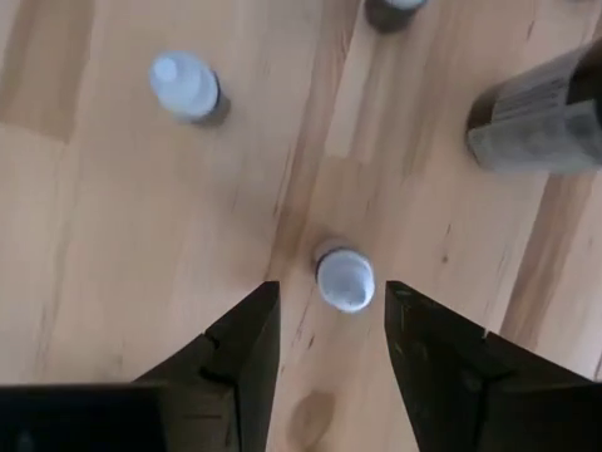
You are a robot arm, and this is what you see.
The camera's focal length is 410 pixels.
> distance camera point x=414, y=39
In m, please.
About 0.150 m
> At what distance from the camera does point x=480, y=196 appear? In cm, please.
About 15.8 cm
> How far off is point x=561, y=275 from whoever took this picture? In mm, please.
About 163 mm
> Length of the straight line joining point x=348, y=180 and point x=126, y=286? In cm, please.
About 9.6 cm
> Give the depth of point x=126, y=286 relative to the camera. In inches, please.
About 6.2 in
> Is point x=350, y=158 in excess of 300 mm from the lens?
Nope
